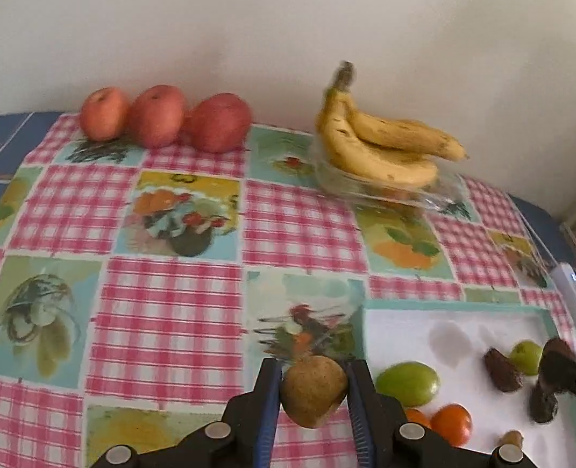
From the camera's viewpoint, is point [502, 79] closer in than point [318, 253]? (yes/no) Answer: no
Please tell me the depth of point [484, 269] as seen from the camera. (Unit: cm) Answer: 37.7 cm
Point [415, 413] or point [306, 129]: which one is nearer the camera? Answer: point [415, 413]
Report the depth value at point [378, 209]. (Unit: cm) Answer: 40.4 cm
